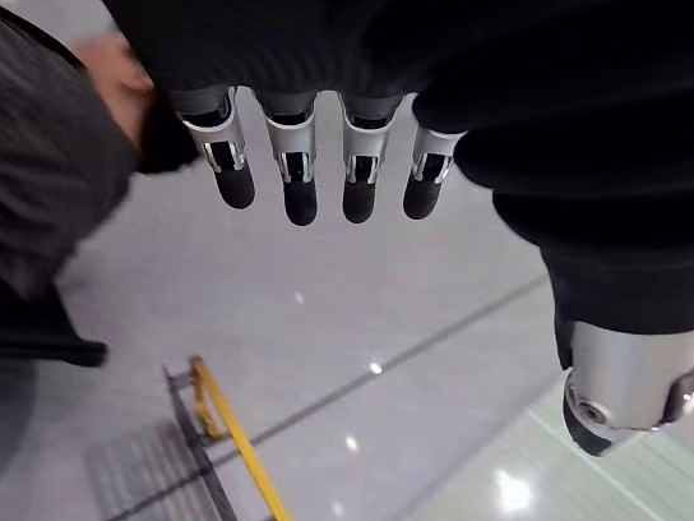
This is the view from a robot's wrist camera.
**I need the depth offset of the point at (221, 216) relative to the point at (341, 72), please.**
approximately 90.2 centimeters

**I need the depth offset of the point at (606, 420) relative to the point at (328, 44), please.**
approximately 10.0 centimeters

**How far away does the point at (318, 37) sit from the point where this was shot?**
approximately 6.1 centimeters

**What is the Euclidean distance between the point at (337, 82) and the point at (328, 44)?**
approximately 0.9 centimeters

**Let me check the distance from the point at (606, 420) to the point at (176, 88).**
approximately 20.0 centimeters

**What's the depth of the point at (337, 82) in this frame?**
approximately 7.0 centimeters

**How far is the point at (318, 37) from the point at (341, 72)?**
approximately 0.7 centimeters

